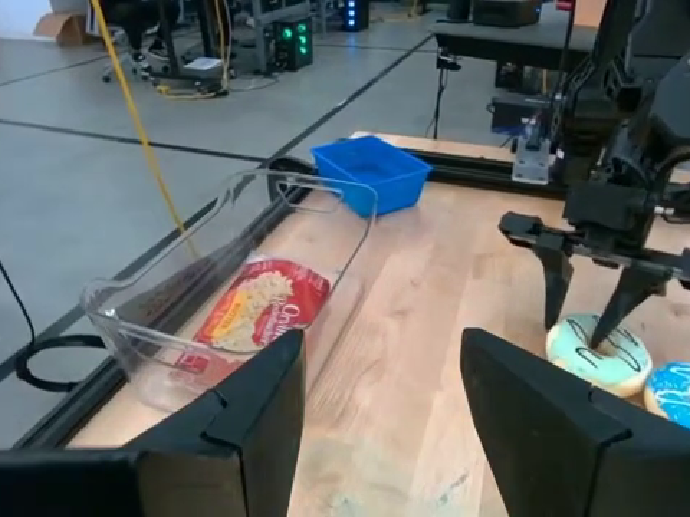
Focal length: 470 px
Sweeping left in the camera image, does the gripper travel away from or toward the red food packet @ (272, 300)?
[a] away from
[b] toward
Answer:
[b]
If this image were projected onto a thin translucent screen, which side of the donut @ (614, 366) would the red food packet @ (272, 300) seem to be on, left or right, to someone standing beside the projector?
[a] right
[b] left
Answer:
[b]
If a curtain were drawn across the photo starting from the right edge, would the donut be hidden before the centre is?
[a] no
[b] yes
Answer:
[b]
